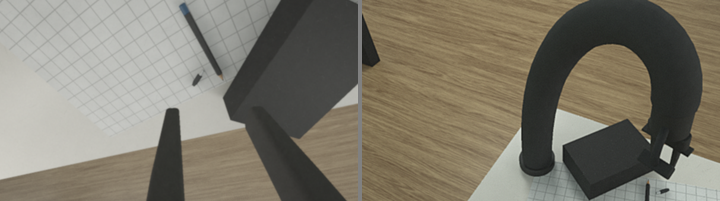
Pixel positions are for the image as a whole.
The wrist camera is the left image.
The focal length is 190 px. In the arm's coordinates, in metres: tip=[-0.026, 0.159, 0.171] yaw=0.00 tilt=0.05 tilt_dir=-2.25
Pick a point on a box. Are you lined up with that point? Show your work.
Box: pixel (301, 60)
Going straight down, the gripper lands at: (190, 18)
Offset right in the image ≈ 0.136 m
Offset up in the image ≈ -0.038 m
Image right, in the arm's axes = (cos(yaw), sin(yaw)) = (cos(0.00), sin(0.00)) = (1.000, 0.000)
Image up, in the arm's axes = (-sin(yaw), cos(yaw)) = (0.000, 1.000)
Move = offset right × image right + offset up × image up = 0.136 × (1.000, 0.000) + (-0.038) × (0.000, 1.000) = (0.136, -0.038) m
Target = tip + move = (-0.026, 0.159) + (0.136, -0.038) = (0.110, 0.121) m
Distance to move = √(0.136² + (-0.038)²) = 0.141 m
Lined up (within 0.02 m)? 0.141 ≥ 0.02, so no
